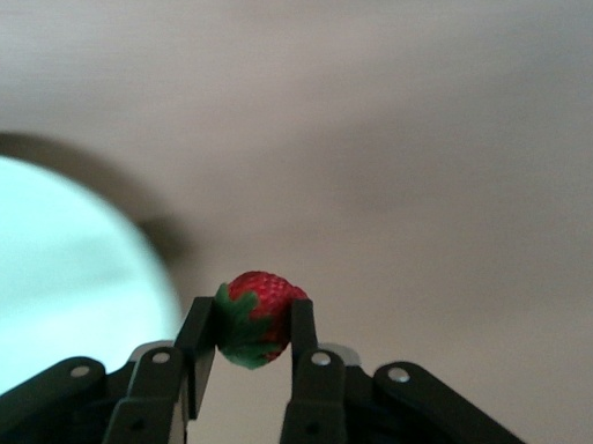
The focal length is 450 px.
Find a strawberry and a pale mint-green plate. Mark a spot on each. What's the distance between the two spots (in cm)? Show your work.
Strawberry: at (254, 304), depth ≈ 14.9 cm
Pale mint-green plate: at (30, 275), depth ≈ 25.6 cm
Gap across the image ≈ 13.6 cm
Depth gap = 25.6 - 14.9 = 10.7 cm
Distance = √(gap across the image² + depth gap²) = √(13.6² + 10.7²) = 17.3 cm
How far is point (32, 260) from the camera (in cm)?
25.2
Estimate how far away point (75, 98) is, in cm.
22.7
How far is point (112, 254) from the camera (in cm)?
25.2
